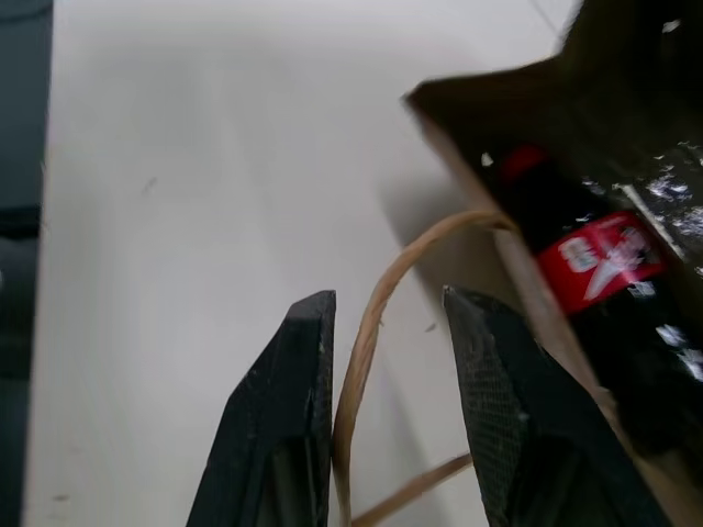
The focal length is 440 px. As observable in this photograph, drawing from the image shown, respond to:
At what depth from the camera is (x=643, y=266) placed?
0.177m

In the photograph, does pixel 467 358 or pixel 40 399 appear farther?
pixel 40 399

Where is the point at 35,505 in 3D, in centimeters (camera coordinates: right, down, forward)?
(-9.9, 7.7, 13.7)

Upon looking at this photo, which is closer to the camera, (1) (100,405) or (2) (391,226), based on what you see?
(1) (100,405)

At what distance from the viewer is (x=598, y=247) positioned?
180mm

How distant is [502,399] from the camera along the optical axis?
0.067 metres

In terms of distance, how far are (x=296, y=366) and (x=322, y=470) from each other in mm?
17

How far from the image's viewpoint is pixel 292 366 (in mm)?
70

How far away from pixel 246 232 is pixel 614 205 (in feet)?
0.548

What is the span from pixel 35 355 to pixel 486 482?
16.2 cm

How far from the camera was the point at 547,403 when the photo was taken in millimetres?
61

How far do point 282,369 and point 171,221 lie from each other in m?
0.145

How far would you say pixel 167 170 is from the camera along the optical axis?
0.667 feet

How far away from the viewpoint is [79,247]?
0.180m

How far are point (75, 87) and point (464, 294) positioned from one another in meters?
0.223

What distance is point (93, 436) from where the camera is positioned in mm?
149

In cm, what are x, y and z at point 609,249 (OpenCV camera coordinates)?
(11.0, -0.6, 17.9)

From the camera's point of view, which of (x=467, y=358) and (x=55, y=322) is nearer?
(x=467, y=358)

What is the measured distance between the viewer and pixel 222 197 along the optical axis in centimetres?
20.3

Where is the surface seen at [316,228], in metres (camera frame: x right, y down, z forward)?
(-0.013, -0.016, 0.205)

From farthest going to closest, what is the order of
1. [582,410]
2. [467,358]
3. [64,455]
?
[64,455] → [467,358] → [582,410]

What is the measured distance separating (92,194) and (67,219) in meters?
0.015

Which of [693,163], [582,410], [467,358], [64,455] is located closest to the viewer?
[582,410]
